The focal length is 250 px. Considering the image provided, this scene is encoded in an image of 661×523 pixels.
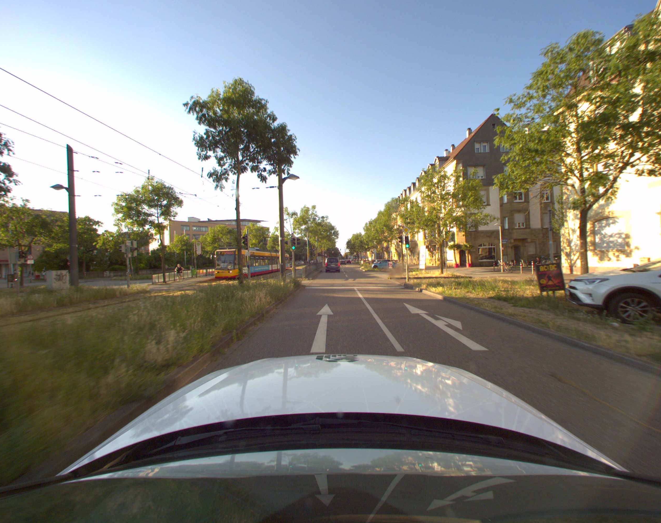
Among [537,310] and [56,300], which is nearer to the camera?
[537,310]

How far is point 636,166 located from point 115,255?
53526 millimetres

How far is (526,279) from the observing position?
10625 millimetres

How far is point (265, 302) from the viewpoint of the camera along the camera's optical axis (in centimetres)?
788

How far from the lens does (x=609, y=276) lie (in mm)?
5884

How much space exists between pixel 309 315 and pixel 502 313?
5.04 meters

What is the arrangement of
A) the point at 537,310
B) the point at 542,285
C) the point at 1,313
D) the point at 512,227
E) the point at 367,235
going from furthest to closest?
the point at 367,235 → the point at 512,227 → the point at 1,313 → the point at 542,285 → the point at 537,310

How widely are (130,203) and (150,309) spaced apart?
18.8 meters

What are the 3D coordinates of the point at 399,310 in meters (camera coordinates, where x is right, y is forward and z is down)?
(2.12, 7.72, 1.47)

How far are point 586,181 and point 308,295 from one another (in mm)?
10885

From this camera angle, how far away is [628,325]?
507 centimetres

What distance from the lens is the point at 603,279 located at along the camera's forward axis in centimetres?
594

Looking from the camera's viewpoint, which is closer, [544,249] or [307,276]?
[307,276]

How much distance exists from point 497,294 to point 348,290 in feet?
21.5

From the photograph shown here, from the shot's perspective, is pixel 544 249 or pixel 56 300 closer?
pixel 56 300

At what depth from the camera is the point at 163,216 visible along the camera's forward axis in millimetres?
20347

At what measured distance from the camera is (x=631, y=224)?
571 inches

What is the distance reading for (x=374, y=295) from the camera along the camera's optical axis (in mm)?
11218

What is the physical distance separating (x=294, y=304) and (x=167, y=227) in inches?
698

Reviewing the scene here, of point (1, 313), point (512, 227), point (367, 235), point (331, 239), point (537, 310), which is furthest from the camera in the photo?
point (331, 239)

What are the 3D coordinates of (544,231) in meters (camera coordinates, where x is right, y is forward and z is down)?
(29.33, 34.39, -4.03)

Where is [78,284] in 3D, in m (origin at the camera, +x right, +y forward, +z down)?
(-12.69, 12.94, 1.14)

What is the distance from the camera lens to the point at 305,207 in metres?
31.6
